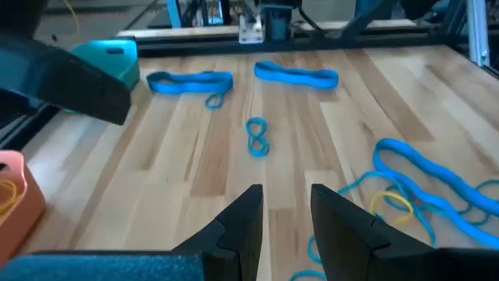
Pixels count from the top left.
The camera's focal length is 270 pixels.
[INFO] gripper line-up move for the orange basket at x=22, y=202: 23 cm to the left / 7 cm down
[INFO] forward gripper travel left to the orange basket: 11 cm
